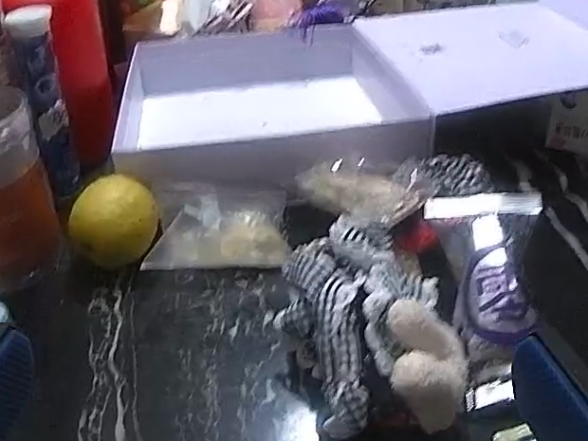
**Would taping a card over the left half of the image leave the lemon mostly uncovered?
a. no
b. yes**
a

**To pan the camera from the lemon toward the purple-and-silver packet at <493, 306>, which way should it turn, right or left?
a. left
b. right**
b

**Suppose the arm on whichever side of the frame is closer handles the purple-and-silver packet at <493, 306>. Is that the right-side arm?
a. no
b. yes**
b

